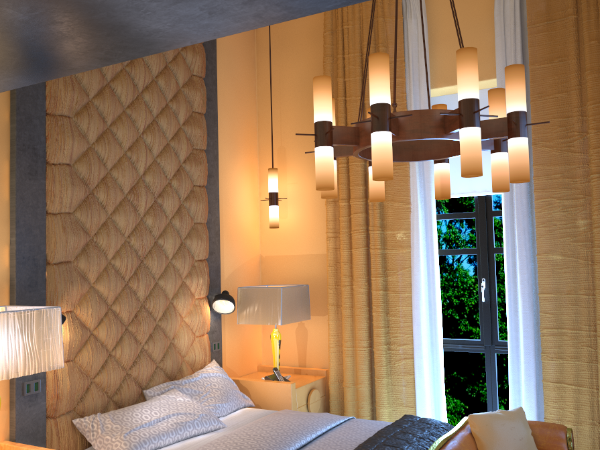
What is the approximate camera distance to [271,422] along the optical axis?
3.71 metres

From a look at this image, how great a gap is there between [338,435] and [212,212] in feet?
6.87

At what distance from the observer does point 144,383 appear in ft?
13.2

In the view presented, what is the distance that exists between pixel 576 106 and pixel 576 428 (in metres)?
2.25

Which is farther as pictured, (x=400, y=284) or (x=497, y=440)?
(x=400, y=284)

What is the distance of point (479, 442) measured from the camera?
11.4ft

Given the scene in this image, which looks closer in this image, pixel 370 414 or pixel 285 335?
pixel 370 414

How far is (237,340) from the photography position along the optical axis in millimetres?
5168

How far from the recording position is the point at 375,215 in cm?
482

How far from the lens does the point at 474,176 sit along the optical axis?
2499 millimetres

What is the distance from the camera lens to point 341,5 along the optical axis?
1.17 m

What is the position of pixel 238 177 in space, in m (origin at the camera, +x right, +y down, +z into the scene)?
(-0.55, -0.43, 5.32)

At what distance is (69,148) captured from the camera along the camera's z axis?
3.56 m

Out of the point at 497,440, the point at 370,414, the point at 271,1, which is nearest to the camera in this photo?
the point at 271,1

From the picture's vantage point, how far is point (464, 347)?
16.0 feet

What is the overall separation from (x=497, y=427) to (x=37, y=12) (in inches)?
128

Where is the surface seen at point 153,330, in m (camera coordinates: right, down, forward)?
(-1.03, 0.74, 4.16)

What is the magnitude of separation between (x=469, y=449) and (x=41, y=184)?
2.87 metres

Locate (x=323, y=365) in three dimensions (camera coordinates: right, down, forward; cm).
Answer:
(21, 124, 521)

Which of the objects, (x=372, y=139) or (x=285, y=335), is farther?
(x=285, y=335)

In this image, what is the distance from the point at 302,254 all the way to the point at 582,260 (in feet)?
7.54

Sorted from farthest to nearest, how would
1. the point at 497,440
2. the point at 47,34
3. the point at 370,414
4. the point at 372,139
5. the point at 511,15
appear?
the point at 370,414 → the point at 511,15 → the point at 497,440 → the point at 372,139 → the point at 47,34

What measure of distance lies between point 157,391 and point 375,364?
1726 millimetres
